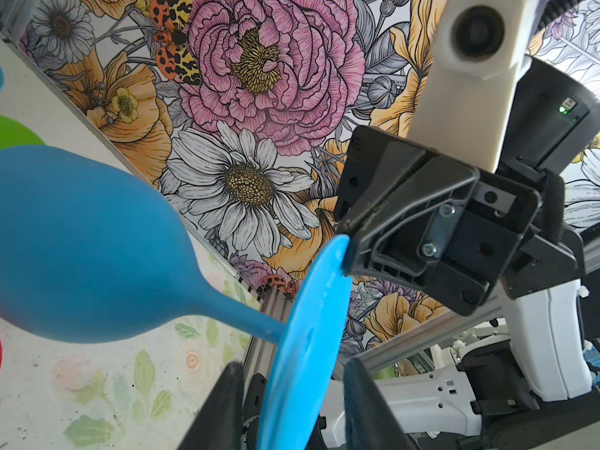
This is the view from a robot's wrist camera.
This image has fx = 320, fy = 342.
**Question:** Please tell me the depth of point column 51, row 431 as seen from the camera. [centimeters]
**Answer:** 35.0 cm

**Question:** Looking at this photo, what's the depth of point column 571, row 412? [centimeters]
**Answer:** 33.5 cm

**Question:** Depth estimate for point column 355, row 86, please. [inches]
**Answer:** 22.3 in

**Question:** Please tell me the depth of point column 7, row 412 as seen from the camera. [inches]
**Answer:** 13.0 in

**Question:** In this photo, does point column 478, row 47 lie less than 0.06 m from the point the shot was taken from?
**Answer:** no

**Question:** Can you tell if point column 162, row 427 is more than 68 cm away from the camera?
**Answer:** no

